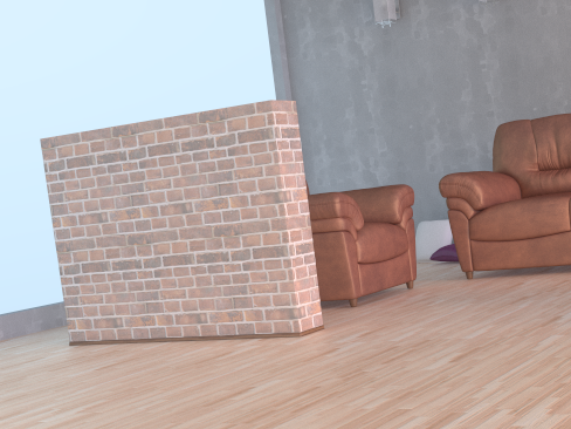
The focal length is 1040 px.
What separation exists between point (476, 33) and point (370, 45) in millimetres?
931

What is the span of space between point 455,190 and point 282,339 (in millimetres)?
2030

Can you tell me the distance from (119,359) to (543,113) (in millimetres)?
4267

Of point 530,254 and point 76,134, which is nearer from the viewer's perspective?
point 76,134

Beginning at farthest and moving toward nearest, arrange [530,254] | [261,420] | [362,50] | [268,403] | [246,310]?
[362,50] > [530,254] > [246,310] > [268,403] > [261,420]

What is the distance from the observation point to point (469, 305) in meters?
5.01

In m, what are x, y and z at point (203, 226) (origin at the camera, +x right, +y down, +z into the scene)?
(-0.38, 0.06, 4.91)

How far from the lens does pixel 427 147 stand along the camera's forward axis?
27.1 ft

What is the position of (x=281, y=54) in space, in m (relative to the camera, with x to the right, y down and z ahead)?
(-0.03, -1.33, 8.85)

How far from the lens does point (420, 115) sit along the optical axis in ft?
27.1

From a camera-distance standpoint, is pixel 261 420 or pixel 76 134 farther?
pixel 76 134

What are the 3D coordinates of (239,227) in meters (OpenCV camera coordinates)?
(-0.21, 0.06, 4.80)

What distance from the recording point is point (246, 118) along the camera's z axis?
15.5 ft

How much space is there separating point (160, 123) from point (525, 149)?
276cm

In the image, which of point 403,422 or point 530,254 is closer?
point 403,422

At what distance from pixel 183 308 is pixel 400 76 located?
3.92m

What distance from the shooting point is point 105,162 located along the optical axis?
520cm

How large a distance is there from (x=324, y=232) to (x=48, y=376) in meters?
1.74

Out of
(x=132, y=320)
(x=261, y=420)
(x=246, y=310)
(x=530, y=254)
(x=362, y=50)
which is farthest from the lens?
(x=362, y=50)

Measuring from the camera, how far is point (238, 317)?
4.85 metres

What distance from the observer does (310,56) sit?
878 cm

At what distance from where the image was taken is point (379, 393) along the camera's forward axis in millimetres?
3149

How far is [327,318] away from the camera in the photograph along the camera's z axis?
5.23 metres
